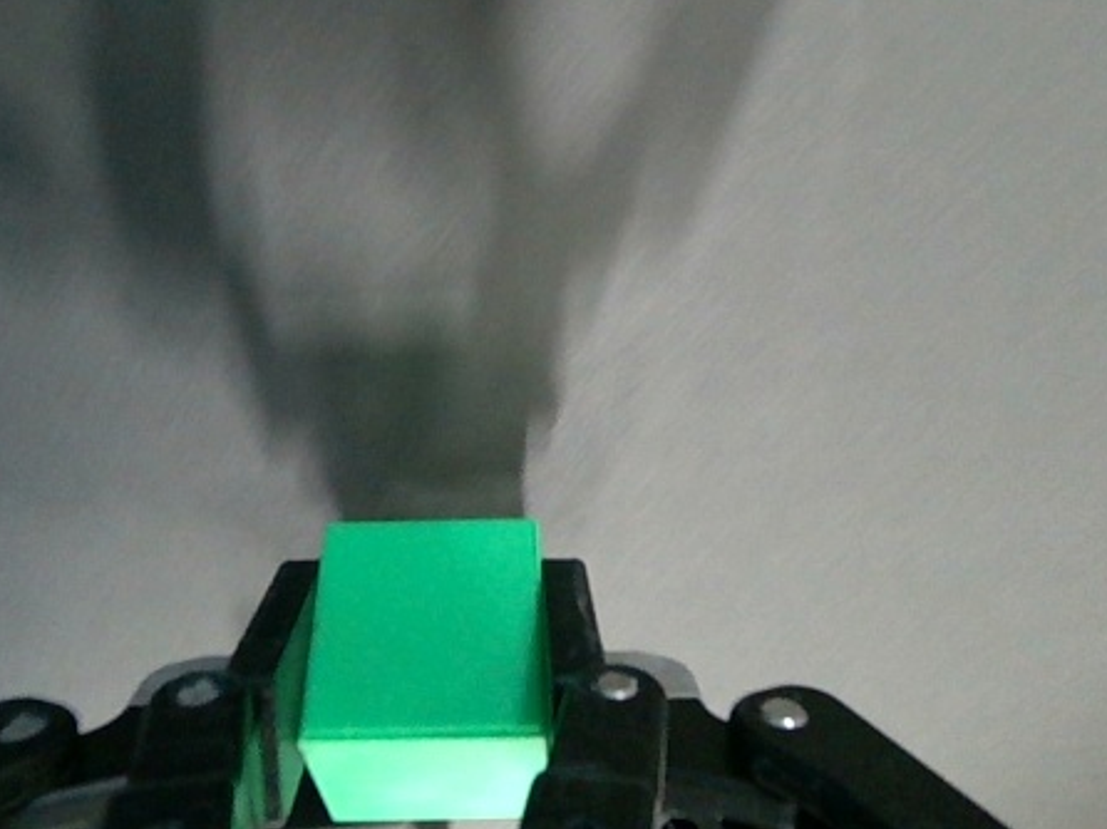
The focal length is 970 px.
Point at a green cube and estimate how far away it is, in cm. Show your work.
Location: (423, 661)
Opposite edges: (409, 523), (417, 820)
Apparent size = √((417 − 409)² + (820 − 523)²) = 297 px
Actual size ≈ 4.4 cm
Depth = focal length × actual size ÷ apparent size = 970 × 4.4 ÷ 297 = 14.4 cm
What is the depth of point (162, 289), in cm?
14.8
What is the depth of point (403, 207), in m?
0.14
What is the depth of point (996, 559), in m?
0.19
